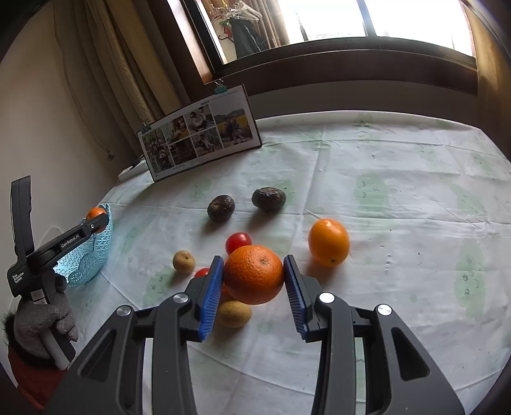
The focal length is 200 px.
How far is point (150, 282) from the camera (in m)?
0.216
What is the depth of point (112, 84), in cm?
62.5
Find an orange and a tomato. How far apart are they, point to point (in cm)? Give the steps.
Orange: pixel (252, 270), depth ~ 10.7 cm
Tomato: pixel (238, 239), depth ~ 19.5 cm
Difference across the image ~ 1.5 cm
Depth difference = 19.5 - 10.7 = 8.8 cm
Straight-line distance = sqrt(difference across the image**2 + depth difference**2) = sqrt(1.5**2 + 8.8**2) = 8.9 cm
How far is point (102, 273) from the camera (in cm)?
26.0
